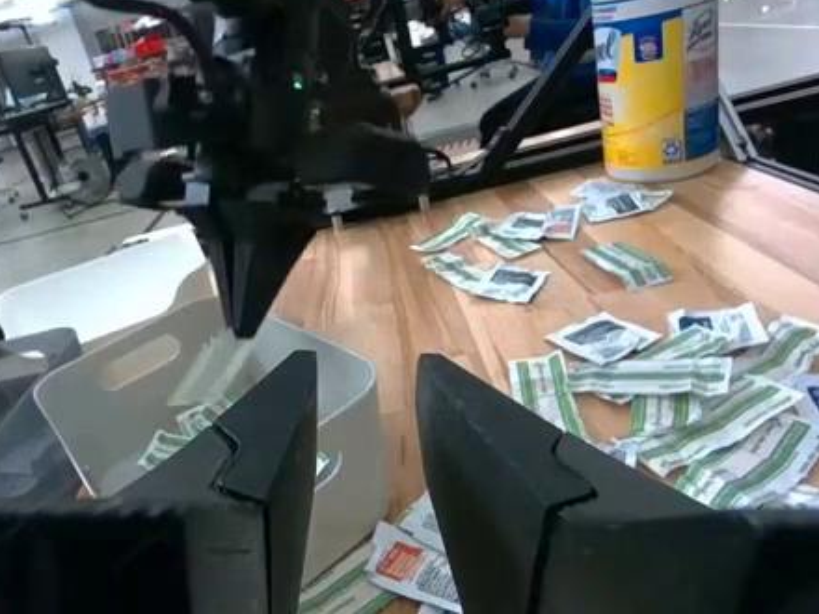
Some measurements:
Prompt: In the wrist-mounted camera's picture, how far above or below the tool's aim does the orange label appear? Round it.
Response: Estimate: 15 centimetres down.

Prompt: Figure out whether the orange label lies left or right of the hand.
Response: right

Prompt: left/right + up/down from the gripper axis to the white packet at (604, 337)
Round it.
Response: It's 17 centimetres right and 10 centimetres down.

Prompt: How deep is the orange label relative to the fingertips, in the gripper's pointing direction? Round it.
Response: Approximately 11 centimetres.

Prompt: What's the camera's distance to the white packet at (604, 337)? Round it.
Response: Maybe 38 centimetres.

